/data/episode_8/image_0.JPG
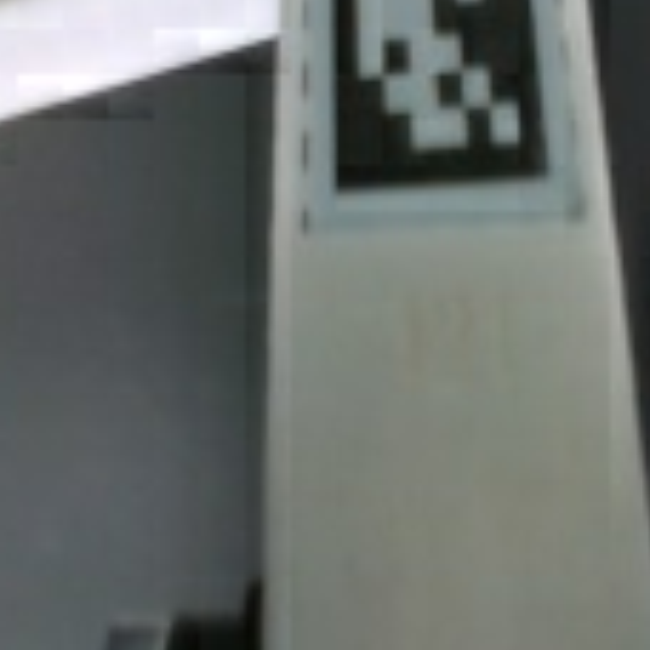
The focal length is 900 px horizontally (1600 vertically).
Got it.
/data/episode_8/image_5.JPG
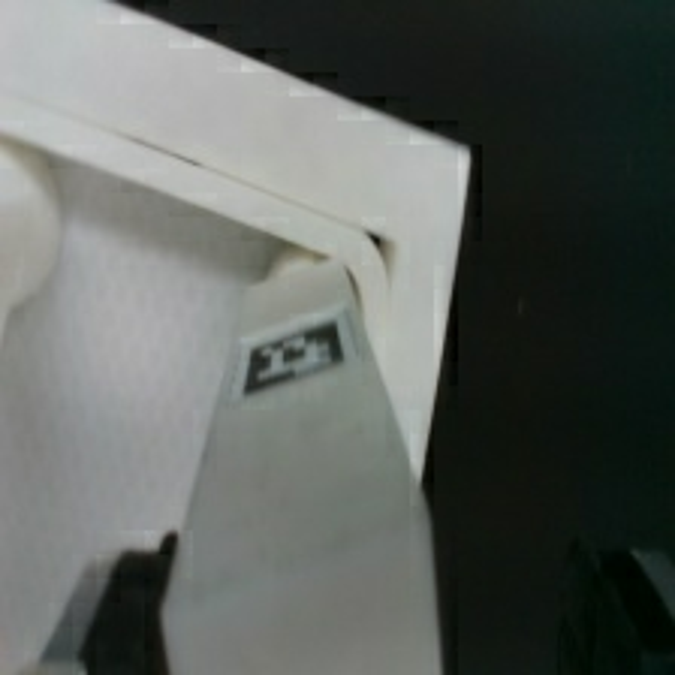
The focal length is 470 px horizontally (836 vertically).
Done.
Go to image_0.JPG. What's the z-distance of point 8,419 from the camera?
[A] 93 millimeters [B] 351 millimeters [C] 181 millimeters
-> B
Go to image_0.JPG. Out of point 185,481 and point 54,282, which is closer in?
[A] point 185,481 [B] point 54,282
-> B
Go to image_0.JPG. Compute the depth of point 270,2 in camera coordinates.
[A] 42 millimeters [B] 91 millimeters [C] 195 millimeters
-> C
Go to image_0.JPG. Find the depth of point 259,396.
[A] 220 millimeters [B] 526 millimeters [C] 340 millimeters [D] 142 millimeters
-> C
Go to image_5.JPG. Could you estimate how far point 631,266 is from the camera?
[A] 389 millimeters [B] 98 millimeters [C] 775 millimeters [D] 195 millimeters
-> D
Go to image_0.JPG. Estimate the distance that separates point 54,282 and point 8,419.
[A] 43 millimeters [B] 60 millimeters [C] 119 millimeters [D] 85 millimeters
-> B
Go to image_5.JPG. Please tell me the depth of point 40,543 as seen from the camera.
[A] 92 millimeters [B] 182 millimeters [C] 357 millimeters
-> B
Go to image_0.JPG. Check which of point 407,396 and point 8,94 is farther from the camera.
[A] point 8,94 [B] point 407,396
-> A
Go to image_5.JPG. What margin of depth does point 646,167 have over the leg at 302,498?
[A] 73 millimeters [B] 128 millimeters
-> B
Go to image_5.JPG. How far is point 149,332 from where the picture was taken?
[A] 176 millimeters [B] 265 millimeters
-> A
